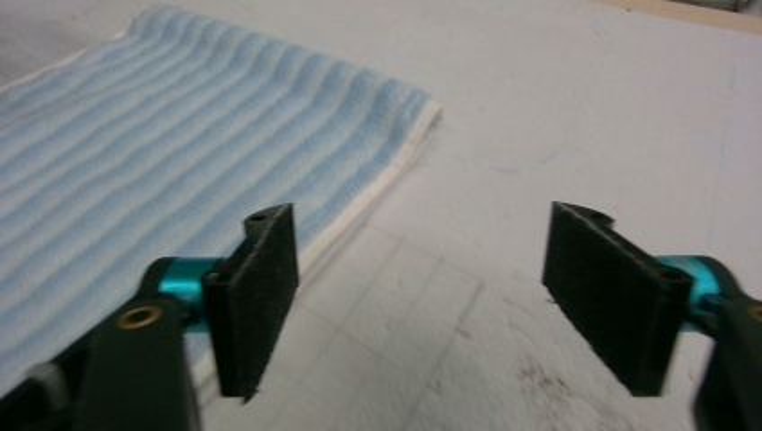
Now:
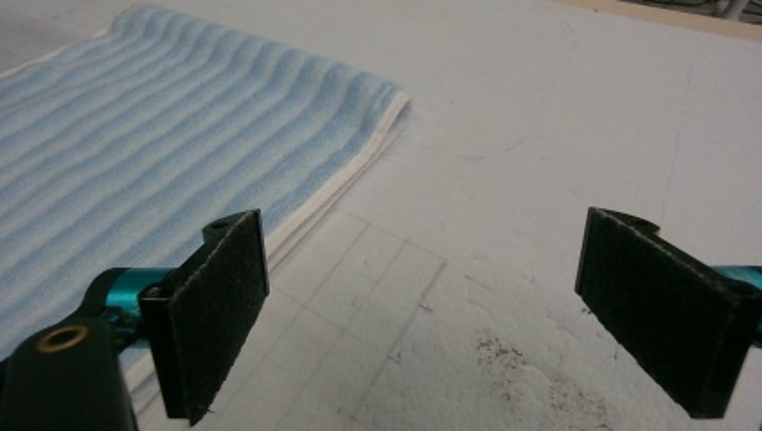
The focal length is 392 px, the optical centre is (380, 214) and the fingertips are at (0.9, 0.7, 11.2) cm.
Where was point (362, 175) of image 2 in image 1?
[392, 188]
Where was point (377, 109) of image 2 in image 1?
[408, 119]
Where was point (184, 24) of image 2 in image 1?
[203, 26]
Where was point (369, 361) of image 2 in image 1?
[408, 390]
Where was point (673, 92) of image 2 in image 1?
[714, 98]
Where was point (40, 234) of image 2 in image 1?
[68, 249]
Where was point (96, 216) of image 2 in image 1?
[122, 231]
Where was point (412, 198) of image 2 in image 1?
[445, 214]
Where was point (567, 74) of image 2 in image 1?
[601, 80]
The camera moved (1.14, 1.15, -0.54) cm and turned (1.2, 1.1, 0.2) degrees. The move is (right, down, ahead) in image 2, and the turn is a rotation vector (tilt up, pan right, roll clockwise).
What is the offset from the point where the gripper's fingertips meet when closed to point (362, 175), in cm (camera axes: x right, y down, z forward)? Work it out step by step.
Match in image 1: (392, 188)
Lens distortion: small
Without the rotation = (392, 188) rotated by (-1.2, -1.1, -0.2) degrees = (384, 196)
Shift in x = 384 - 362 = 22 px
Pixels from centre = 384 - 380 = 4 px
Depth = (focal length * move right - pixels from centre * move ahead) / shift = (392 * 1.14 - 4 * (-0.54)) / 22 = (446.88 - (-2.16)) / 22 = 449.04 / 22 = 20.4 cm
Right of the camera = (x - centre x) * depth / focal length = (362 - 380) * 20.4 / 392 = -0.9 cm
Down from the camera = (y - centre y) * depth / focal length = (175 - 214) * 20.4 / 392 = -2.0 cm
Offset = (right, down, depth) - fingertips = (-0.9, -2.0, 20.4) - (0.9, 0.7, 11.2) = (-1.8, -2.7, 9.2) cm
Would the fingertips close on that exact spot? no
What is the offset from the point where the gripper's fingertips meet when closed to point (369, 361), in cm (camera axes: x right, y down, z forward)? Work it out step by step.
Match in image 1: (408, 390)
Lens distortion: small
Without the rotation = (408, 390) rotated by (-1.2, -1.1, -0.2) degrees = (401, 400)
Shift in y = 400 - 361 = 39 px
Pixels from centre = 400 - 214 = 186 px
Depth = (focal length * move down - pixels from centre * move ahead) / shift = (392 * 1.15 - 186 * (-0.54)) / 39 = (450.8 - (-100.44)) / 39 = 551.24 / 39 = 14.1 cm
Right of the camera = (x - centre x) * depth / focal length = (369 - 380) * 14.1 / 392 = -0.4 cm
Down from the camera = (y - centre y) * depth / focal length = (361 - 214) * 14.1 / 392 = 5.3 cm
Offset = (right, down, depth) - fingertips = (-0.4, 5.3, 14.1) - (0.9, 0.7, 11.2) = (-1.3, 4.6, 2.9) cm
Would the fingertips close on that exact spot? no
